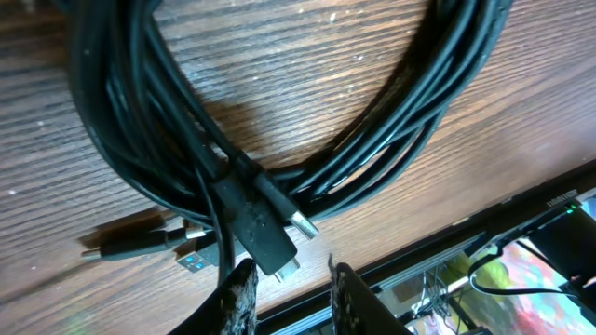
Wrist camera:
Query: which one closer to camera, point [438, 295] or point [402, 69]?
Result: Point [402, 69]
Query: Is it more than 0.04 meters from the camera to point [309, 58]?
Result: Yes
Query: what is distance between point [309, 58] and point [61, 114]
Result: 0.062 meters
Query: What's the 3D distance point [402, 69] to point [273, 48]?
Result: 0.050 meters
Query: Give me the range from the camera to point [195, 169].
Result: 0.083 meters
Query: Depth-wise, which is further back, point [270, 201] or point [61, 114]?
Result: Point [270, 201]
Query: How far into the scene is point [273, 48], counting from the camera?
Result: 0.077 meters
